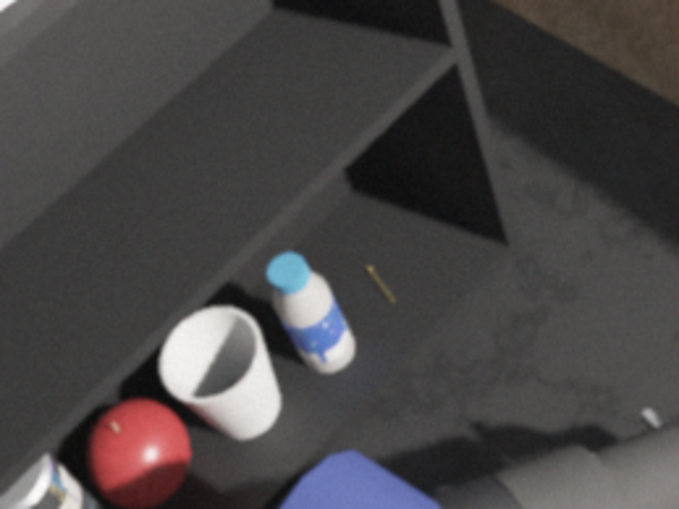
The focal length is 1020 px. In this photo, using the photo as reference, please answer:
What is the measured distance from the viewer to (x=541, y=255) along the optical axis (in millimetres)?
897

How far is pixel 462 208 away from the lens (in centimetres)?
90.4

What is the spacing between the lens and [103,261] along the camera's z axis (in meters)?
0.684

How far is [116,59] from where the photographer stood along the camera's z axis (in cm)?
71.1

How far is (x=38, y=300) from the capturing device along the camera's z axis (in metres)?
0.679

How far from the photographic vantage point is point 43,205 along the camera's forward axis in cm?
72.7

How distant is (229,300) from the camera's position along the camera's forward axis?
3.038 ft

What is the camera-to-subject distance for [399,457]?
2.701 ft
